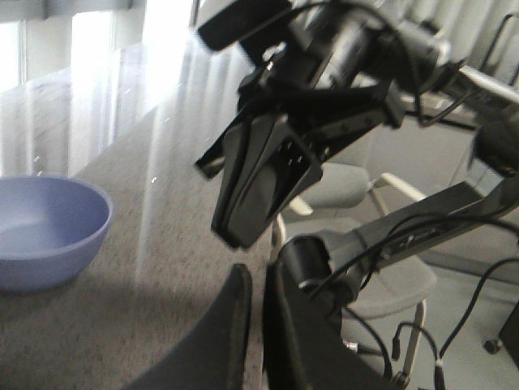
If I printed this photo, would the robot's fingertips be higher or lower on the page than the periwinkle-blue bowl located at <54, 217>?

lower

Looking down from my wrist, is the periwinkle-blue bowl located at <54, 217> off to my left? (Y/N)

Y

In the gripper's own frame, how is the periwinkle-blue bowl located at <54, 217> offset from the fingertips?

22.6 cm left, 12.8 cm down and 31.6 cm forward

